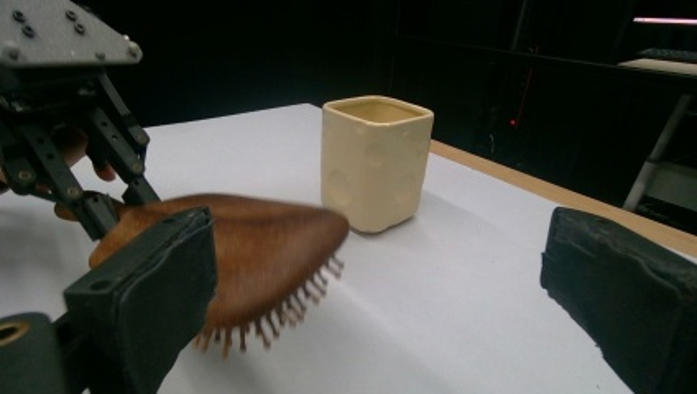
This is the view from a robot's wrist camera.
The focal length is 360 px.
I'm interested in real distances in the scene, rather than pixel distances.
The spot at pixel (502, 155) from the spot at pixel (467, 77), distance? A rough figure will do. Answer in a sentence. The spot at pixel (502, 155) and the spot at pixel (467, 77) sit about 639 millimetres from each other.
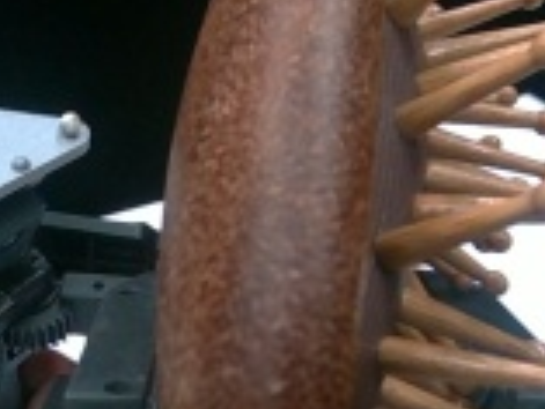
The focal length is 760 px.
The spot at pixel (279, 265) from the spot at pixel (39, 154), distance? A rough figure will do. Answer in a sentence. The spot at pixel (279, 265) and the spot at pixel (39, 154) sit about 161 millimetres from each other.
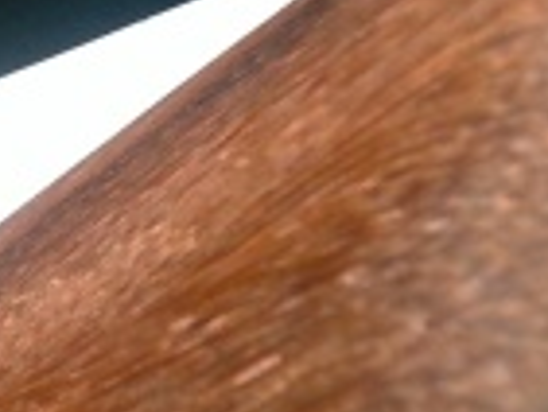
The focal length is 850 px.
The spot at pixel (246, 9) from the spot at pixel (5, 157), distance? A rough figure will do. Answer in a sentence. The spot at pixel (246, 9) and the spot at pixel (5, 157) sit about 204 millimetres from each other.
